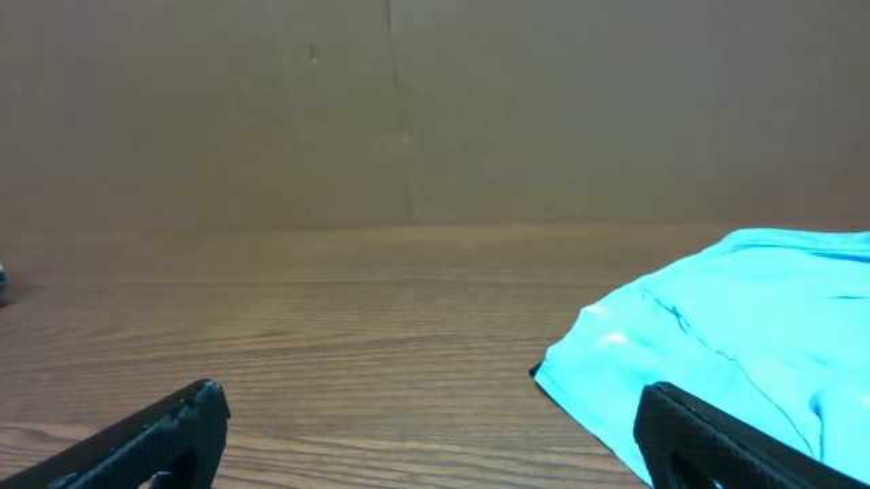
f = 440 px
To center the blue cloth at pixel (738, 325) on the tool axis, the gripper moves 256 mm to the right and 144 mm down.
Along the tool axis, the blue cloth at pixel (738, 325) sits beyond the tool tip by 235 mm.
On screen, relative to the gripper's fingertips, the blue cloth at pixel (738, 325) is higher.
